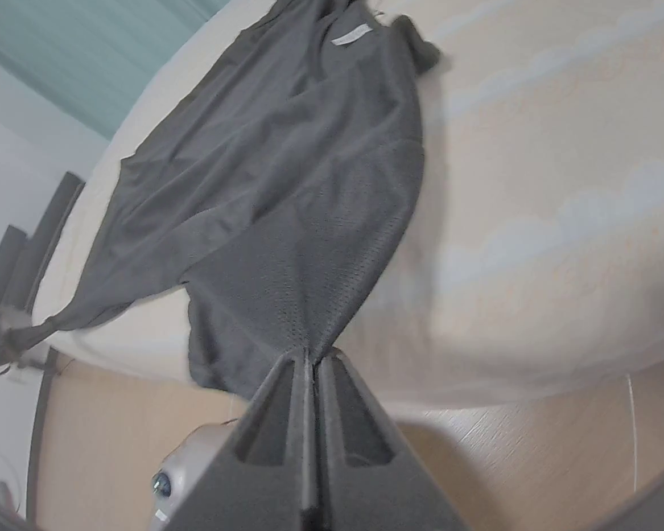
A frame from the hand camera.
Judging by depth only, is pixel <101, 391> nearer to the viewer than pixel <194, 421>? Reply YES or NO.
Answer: NO
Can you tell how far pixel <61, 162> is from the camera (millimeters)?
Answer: 1743 mm
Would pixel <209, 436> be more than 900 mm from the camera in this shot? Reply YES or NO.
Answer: NO
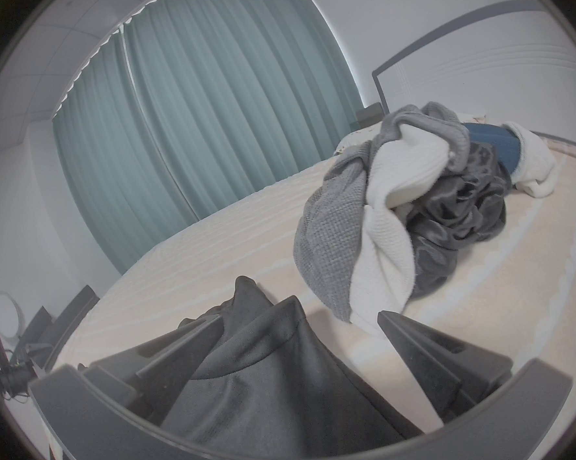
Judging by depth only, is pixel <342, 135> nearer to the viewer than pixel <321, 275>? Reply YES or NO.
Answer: NO
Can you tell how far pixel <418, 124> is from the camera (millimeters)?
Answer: 98 mm
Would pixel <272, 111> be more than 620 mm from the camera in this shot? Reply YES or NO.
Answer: YES
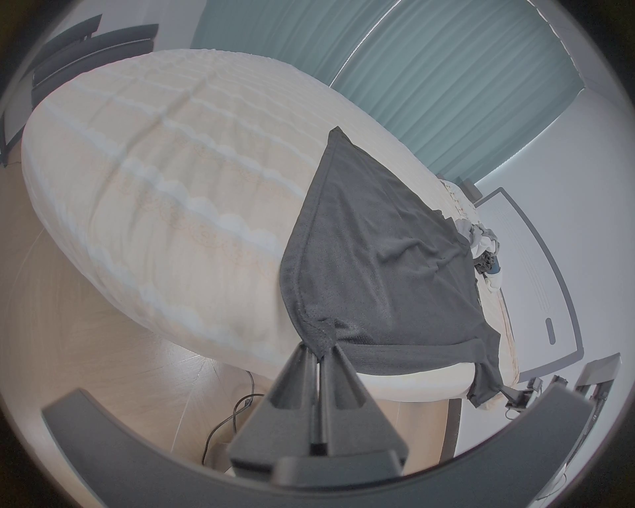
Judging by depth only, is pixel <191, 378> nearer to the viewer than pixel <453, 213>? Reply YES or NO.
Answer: YES
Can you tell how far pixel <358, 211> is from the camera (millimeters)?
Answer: 207 mm
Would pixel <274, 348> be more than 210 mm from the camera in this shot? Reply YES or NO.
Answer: NO
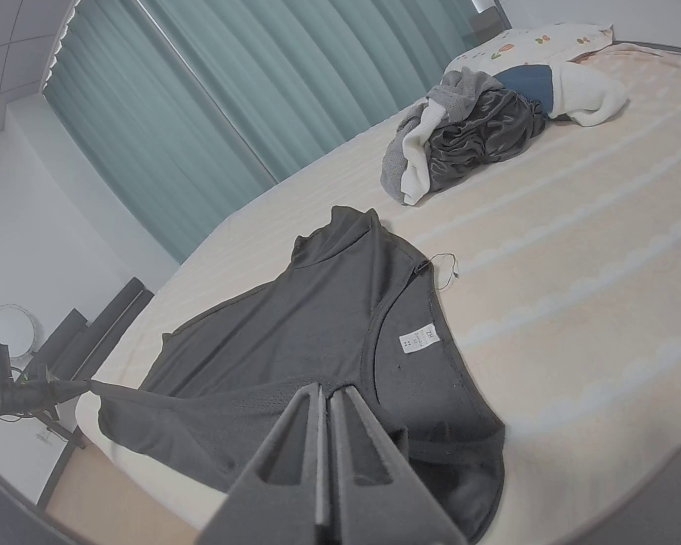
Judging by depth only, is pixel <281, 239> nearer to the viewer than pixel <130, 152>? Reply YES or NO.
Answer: YES
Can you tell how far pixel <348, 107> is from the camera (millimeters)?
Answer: 1319 mm
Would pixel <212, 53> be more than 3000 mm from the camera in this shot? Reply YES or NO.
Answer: NO
